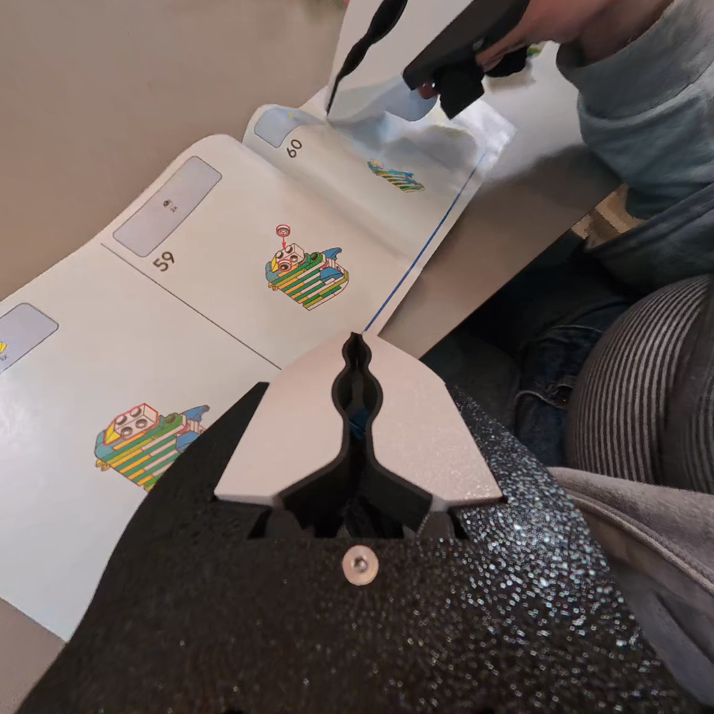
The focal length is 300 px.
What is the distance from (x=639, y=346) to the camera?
0.21 m

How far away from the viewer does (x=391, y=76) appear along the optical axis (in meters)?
0.16

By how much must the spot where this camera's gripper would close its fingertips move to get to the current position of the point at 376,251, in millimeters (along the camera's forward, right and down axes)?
(26, 11, -50)

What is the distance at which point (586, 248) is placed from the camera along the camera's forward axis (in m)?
0.36

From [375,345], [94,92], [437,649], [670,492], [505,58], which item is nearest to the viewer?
[437,649]

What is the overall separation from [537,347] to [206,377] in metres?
0.32

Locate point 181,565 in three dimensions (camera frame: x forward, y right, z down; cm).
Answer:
(5.2, -3.1, 3.6)

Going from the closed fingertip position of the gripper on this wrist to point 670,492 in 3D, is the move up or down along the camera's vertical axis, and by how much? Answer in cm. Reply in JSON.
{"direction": "down", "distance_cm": 7.2}

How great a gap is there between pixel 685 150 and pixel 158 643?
363mm

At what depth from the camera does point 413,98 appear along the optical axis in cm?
18.7

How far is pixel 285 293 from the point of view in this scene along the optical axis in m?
0.15

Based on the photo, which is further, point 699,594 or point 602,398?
point 602,398

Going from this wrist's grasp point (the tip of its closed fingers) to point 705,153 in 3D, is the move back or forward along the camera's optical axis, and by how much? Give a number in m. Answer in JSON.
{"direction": "forward", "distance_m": 0.065}

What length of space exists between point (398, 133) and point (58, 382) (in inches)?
9.47

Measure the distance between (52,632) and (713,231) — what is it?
1.404ft

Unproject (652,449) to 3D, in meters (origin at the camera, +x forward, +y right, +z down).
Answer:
(0.175, 0.173, 0.054)

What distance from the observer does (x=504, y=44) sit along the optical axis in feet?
0.56

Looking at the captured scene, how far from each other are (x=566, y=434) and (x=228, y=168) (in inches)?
11.83

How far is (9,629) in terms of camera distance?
8.9cm

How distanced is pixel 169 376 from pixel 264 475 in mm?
81

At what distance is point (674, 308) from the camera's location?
216mm

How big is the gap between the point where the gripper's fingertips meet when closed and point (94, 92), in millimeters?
196

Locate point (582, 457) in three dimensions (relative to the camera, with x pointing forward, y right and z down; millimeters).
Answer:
(213, 160, 71)

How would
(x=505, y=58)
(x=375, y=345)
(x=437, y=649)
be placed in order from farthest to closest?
(x=505, y=58)
(x=375, y=345)
(x=437, y=649)

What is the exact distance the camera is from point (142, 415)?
0.379 feet

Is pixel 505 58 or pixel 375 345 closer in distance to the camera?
pixel 375 345

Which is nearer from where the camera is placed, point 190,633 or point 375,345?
point 190,633
